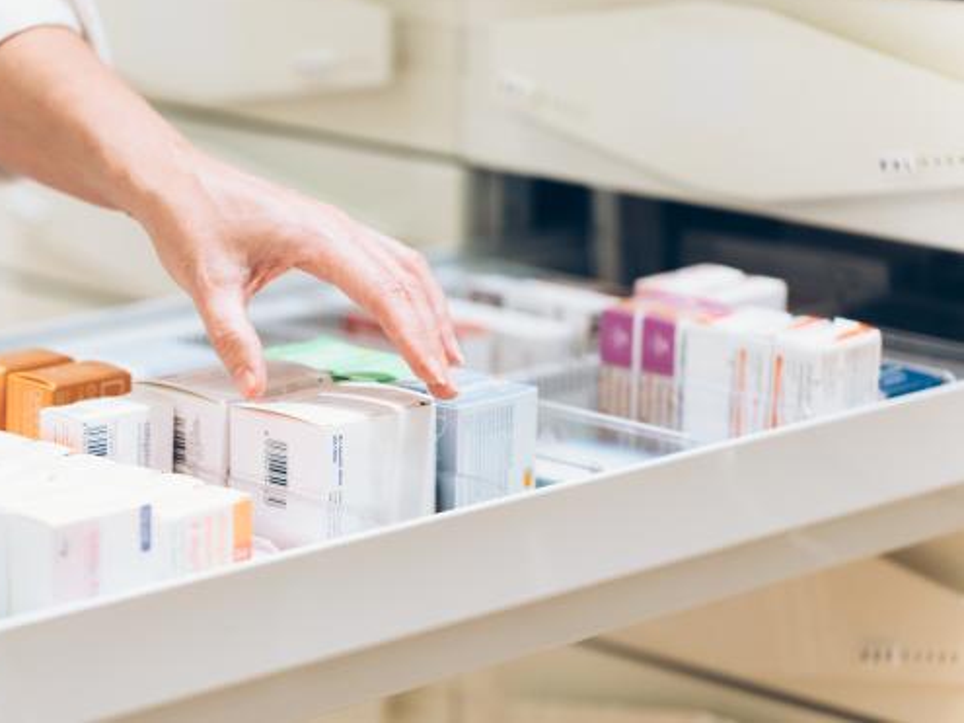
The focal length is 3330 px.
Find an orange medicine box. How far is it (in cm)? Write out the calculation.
Position in the image: (59, 390)
Edges: (8, 408), (123, 369)
Apparent size = √((123 - 8)² + (408 - 369)²) = 121 px
True size ≈ 6.0 cm
Depth = focal length · true size / apparent size = 3330 · 6.0 / 121 = 165.1 cm
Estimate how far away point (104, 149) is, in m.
1.731
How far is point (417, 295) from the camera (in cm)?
166.3
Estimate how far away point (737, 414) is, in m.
1.776
